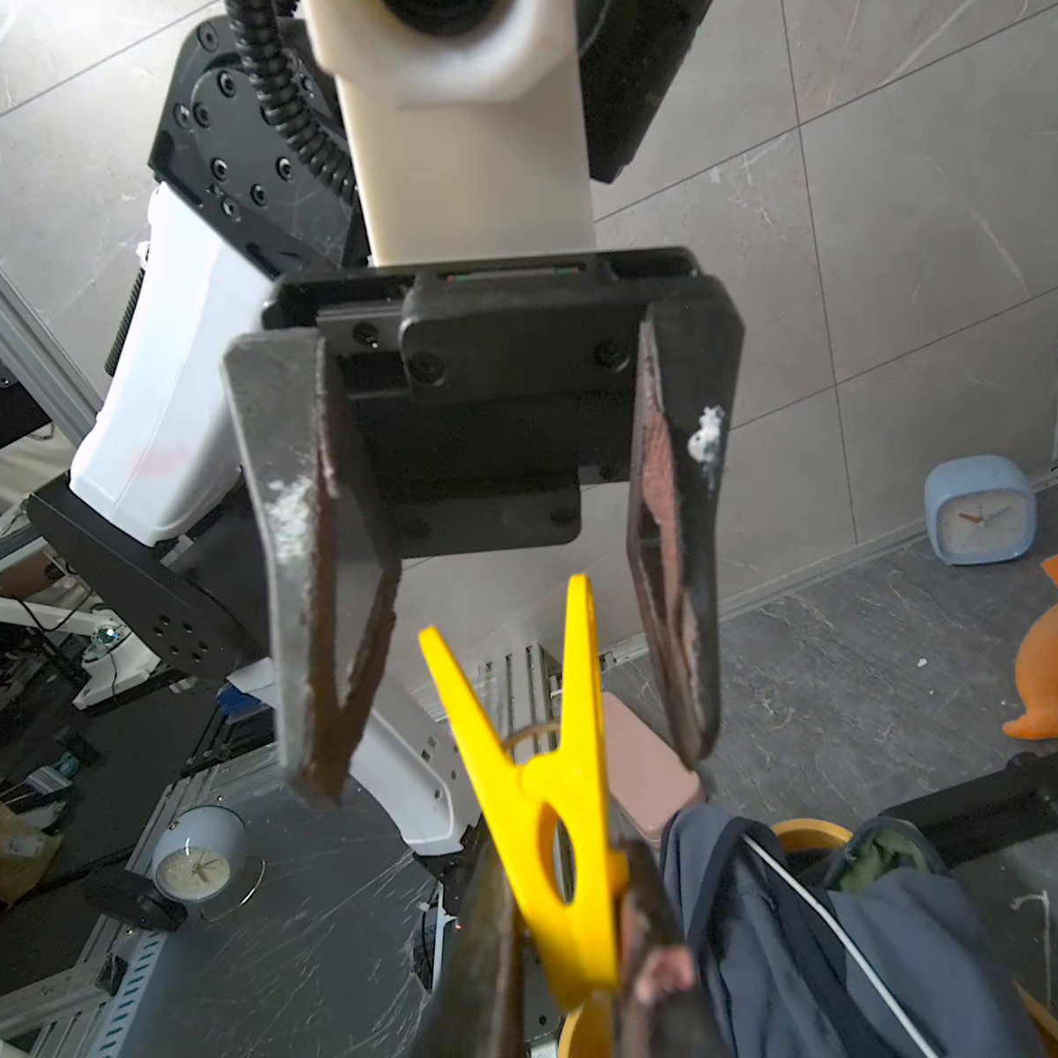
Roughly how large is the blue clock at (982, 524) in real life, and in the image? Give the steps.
True size ≈ 10.4 cm
Endpoints: (974, 457), (987, 563)
Apparent size = √((987 - 974)² + (563 - 457)²) = 107 px
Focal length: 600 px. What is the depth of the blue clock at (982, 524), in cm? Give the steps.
Depth = focal length × true size / apparent size = 600 × 10.4 / 107 = 58.3 cm
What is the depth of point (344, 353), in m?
0.127
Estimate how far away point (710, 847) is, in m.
0.365
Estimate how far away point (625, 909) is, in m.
0.077
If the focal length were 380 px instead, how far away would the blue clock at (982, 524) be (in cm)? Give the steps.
Depth = focal length × true size / apparent size = 380 × 10.4 / 107 = 36.9 cm
